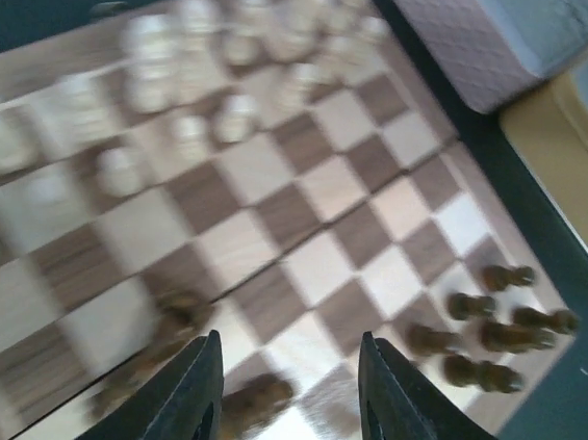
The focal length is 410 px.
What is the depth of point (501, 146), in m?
0.300
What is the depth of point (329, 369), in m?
0.193
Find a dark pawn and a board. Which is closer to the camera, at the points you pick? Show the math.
Dark pawn: at (492, 377), depth: about 18.5 cm
Board: at (331, 228), depth: about 21.0 cm
Comparison: 18.5 < 21.0
Closer: dark pawn
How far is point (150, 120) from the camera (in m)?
0.193
